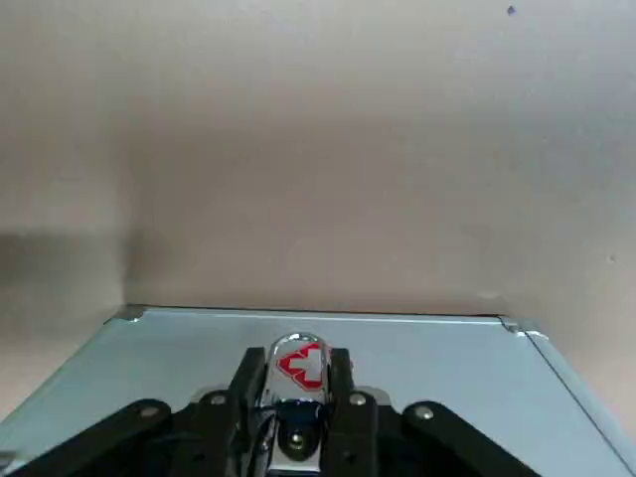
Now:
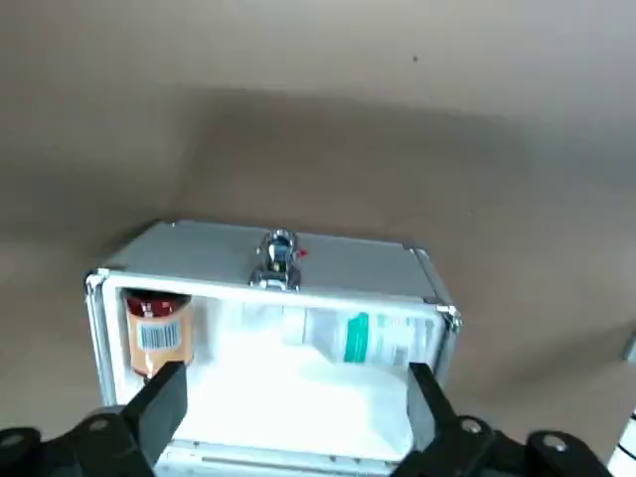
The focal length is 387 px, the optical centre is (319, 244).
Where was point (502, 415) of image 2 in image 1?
out of view
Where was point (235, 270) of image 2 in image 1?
hidden
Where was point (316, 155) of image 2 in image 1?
[349, 191]
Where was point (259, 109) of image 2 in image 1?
[250, 128]
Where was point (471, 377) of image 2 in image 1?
out of view
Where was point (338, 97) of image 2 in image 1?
[378, 94]
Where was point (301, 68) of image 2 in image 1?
[312, 50]
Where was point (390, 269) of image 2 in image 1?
[503, 391]
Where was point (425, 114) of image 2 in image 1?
[531, 106]
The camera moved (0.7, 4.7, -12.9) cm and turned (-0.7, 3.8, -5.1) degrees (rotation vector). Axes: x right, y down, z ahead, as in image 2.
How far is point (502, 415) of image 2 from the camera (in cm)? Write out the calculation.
In image 1: out of view, so can't triangulate
Depth by eye ≈ 43.7 cm
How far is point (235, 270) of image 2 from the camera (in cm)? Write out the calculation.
In image 1: hidden, so can't triangulate
Depth by eye ≈ 26.8 cm
